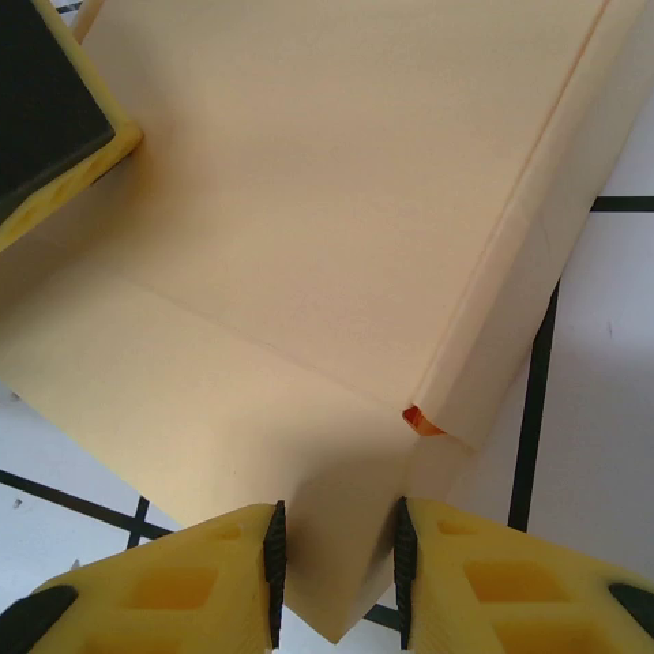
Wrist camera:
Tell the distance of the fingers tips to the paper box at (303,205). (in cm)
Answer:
6 centimetres
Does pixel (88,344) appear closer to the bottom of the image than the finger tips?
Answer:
no
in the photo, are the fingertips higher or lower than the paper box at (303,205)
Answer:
lower
